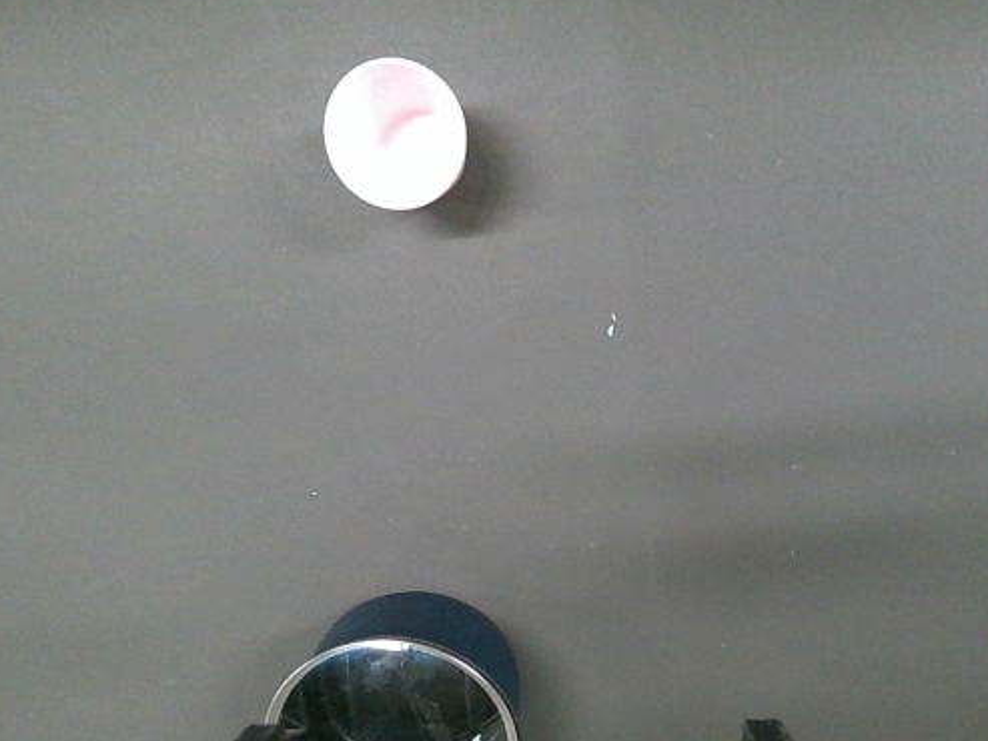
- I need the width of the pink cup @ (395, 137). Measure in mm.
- roughly 76 mm
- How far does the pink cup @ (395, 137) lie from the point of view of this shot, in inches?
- roughly 18.4 in
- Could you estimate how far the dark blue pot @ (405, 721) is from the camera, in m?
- roughly 0.518 m
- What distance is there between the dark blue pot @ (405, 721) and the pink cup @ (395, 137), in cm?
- roughly 37.3 cm
